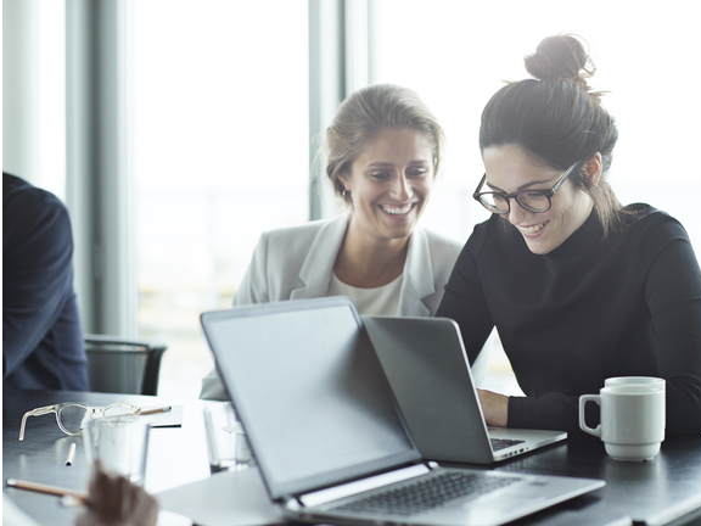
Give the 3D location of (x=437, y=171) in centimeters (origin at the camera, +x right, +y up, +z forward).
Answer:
(24, 25, 207)

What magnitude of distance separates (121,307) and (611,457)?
2.95m

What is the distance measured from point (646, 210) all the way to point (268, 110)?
6.75 ft

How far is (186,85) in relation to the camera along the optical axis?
137 inches

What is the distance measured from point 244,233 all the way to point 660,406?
9.13ft

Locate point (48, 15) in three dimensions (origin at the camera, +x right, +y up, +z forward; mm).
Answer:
(-1307, 1074, 3385)

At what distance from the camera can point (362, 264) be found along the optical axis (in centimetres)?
215

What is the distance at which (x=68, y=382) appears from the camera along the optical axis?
2201 millimetres

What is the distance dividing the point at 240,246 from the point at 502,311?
2.19m

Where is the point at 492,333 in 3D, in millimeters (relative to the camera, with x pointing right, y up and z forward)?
(350, -173, 1859)

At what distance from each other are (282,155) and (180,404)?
5.97 feet

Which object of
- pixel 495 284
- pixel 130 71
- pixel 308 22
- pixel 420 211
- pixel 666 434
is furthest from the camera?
pixel 130 71

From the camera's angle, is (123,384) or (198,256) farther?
(198,256)

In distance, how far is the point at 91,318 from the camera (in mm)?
3653

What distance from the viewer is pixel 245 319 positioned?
34.8 inches

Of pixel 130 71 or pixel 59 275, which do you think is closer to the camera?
pixel 59 275

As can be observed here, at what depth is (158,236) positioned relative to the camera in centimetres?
370

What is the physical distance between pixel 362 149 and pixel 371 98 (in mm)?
139

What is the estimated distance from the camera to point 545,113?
4.88 feet

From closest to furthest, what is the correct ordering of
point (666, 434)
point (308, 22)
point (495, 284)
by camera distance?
point (666, 434)
point (495, 284)
point (308, 22)

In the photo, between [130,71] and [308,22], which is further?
[130,71]

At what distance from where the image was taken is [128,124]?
3571mm

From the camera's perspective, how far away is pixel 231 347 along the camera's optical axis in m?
0.86
